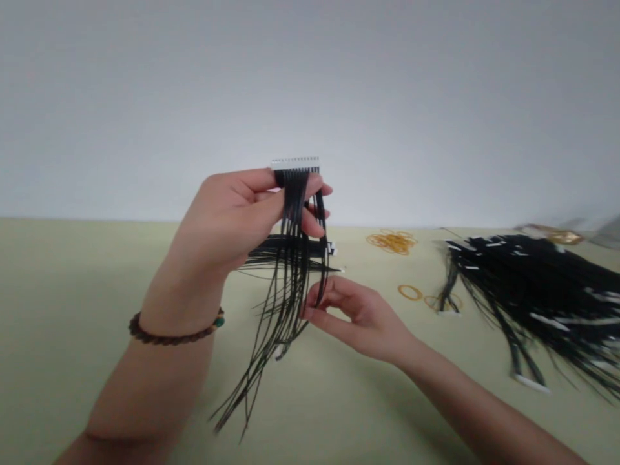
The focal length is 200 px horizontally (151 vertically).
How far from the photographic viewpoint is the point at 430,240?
26.08 inches

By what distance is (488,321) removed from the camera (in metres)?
0.39

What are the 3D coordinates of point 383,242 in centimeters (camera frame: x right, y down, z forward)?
(21.2, 3.9, 61.4)

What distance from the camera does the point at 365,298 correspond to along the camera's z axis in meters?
0.19

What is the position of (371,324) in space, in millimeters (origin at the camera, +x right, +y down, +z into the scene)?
(52, 106, 181)

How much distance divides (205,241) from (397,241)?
2.007 ft

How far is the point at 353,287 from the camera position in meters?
0.20

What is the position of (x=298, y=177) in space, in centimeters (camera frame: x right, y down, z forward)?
(-0.8, -4.6, 12.9)

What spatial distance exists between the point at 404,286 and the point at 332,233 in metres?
0.25

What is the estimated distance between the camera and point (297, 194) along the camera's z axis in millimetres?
126

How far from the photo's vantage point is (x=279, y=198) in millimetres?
124

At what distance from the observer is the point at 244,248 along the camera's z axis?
0.388 feet

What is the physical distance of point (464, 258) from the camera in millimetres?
578

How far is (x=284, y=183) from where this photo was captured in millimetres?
129
